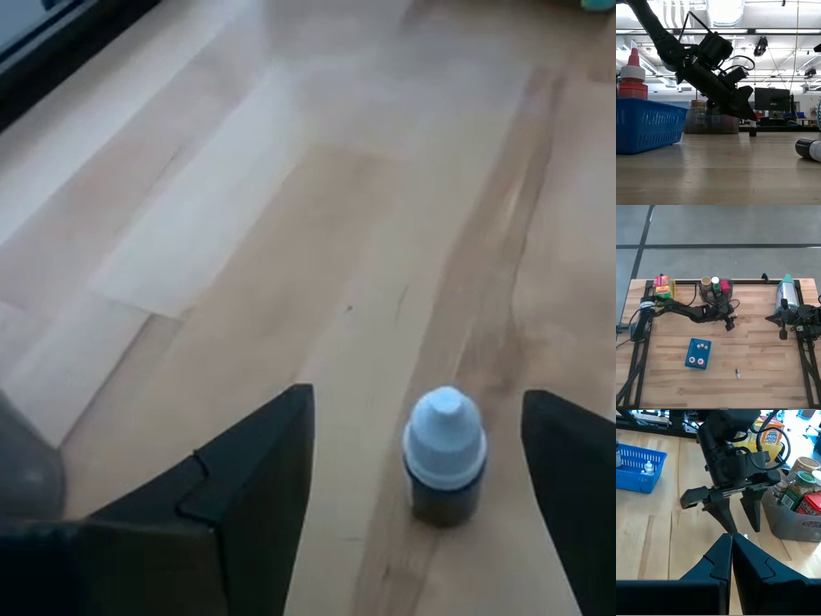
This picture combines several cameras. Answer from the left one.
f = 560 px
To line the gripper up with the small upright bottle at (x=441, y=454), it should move 0.2 inches to the right and 0.4 inches down.
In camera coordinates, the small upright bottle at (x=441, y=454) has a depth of 4.4 inches.
